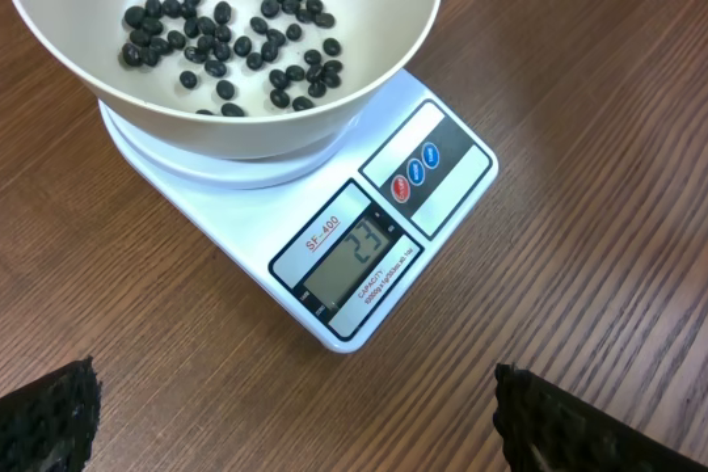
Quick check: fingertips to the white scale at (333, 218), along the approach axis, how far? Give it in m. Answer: To be level with the white scale at (333, 218), the gripper must still advance 0.134 m.
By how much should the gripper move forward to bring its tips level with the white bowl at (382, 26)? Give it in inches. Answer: Ignoring sideways offset, the white bowl at (382, 26) is ahead of the fingertips along the gripper's axis by 6.4 in.
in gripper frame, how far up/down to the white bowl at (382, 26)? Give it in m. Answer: For the arm to point straight at the white bowl at (382, 26), its up/down shift in the gripper frame is 0.074 m up.
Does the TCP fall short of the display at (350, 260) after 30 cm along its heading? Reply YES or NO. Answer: NO
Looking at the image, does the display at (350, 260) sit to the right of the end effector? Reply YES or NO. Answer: YES
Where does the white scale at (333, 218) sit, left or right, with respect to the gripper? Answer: The white scale at (333, 218) lies to the gripper's right.
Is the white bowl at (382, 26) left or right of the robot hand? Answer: To center on the white bowl at (382, 26), the arm must translate right.
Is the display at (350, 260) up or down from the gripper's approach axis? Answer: In the gripper frame, pointing straight at the display at (350, 260) requires the gripper to move down.
